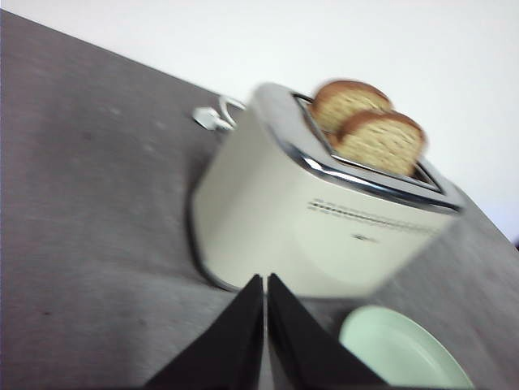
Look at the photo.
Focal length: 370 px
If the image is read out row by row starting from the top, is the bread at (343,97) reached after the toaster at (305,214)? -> no
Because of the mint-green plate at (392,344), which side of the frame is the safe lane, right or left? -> left
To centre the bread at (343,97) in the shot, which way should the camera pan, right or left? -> right
